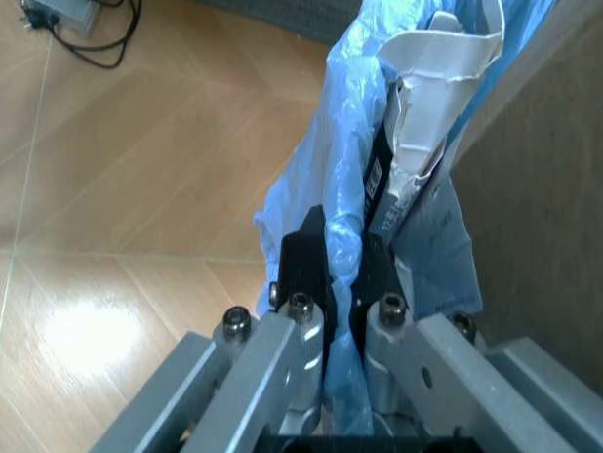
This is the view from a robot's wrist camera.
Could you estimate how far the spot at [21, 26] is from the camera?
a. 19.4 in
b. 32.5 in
b.
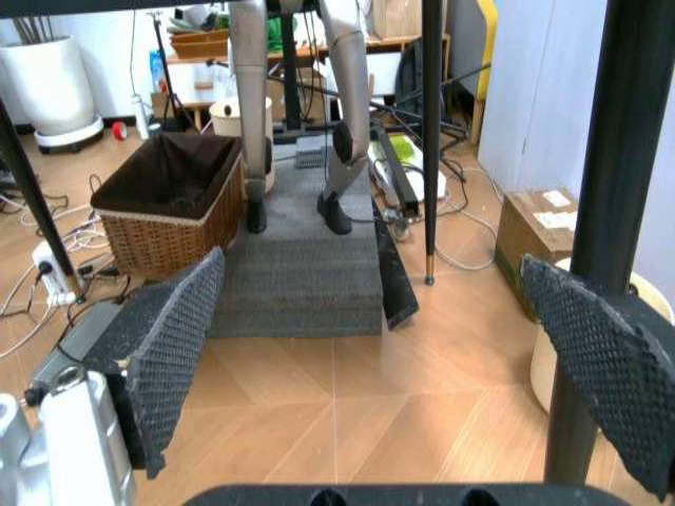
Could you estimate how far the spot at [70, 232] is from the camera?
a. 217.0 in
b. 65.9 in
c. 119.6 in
b.
